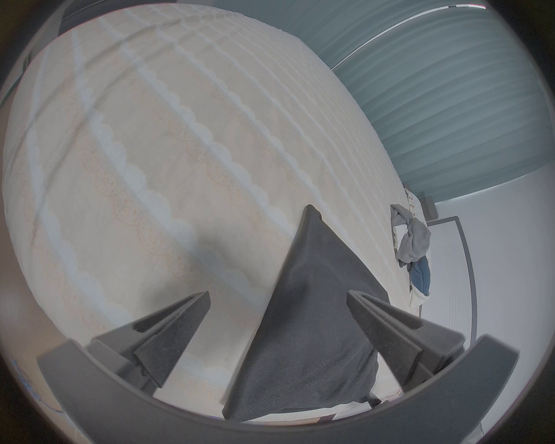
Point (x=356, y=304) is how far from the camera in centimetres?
roughly 7.9 centimeters
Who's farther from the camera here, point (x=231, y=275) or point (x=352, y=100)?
point (x=352, y=100)
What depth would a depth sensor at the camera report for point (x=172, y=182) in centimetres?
roughly 10.2 centimeters
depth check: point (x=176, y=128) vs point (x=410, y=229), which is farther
point (x=410, y=229)
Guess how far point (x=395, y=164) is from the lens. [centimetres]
roughly 117.4 centimeters
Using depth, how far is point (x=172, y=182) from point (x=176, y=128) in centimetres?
roughly 5.7 centimeters
